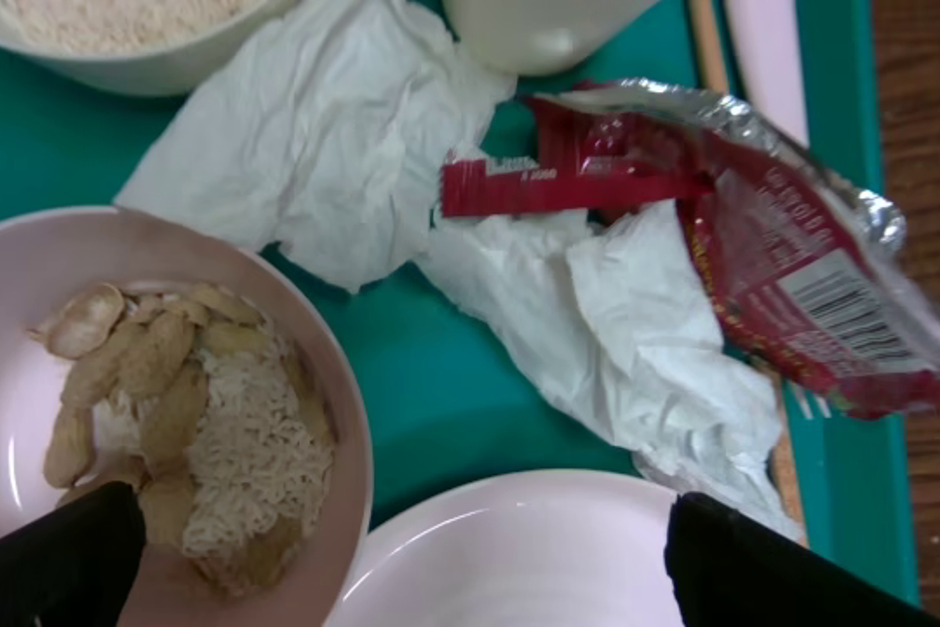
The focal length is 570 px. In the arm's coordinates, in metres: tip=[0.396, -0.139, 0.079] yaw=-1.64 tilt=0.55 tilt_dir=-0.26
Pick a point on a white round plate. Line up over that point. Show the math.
White round plate: at (531, 549)
Going straight down, the gripper lands at: (384, 475)
Offset right in the image ≈ 0.049 m
Offset up in the image ≈ -0.032 m
Image right, in the arm's axes = (cos(yaw), sin(yaw)) = (cos(-1.64), sin(-1.64)) = (-0.069, -0.998)
Image up, in the arm's axes = (-sin(yaw), cos(yaw)) = (0.998, -0.069)
Move = offset right × image right + offset up × image up = 0.049 × (-0.069, -0.998) + (-0.032) × (0.998, -0.069) = (-0.035, -0.047) m
New position = tip + move = (0.396, -0.139) + (-0.035, -0.047) = (0.361, -0.186) m
Length of the move = √((-0.035)² + (-0.047)²) = 0.059 m
Lined up to begin with (within 0.02 m)? 0.059 ≥ 0.02, so no
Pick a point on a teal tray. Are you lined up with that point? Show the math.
Teal tray: at (0, 141)
Going straight down, the gripper lands at: (384, 475)
Offset right in the image ≈ -0.114 m
Offset up in the image ≈ 0.090 m
Image right, in the arm's axes = (cos(yaw), sin(yaw)) = (cos(-1.64), sin(-1.64)) = (-0.069, -0.998)
Image up, in the arm's axes = (-sin(yaw), cos(yaw)) = (0.998, -0.069)
Move = offset right × image right + offset up × image up = -0.114 × (-0.069, -0.998) + 0.090 × (0.998, -0.069) = (0.098, 0.108) m
New position = tip + move = (0.396, -0.139) + (0.098, 0.108) = (0.494, -0.031) m
Length of the move = √(0.098² + 0.108²) = 0.146 m
Lined up (within 0.02 m)? 0.146 ≥ 0.02, so no
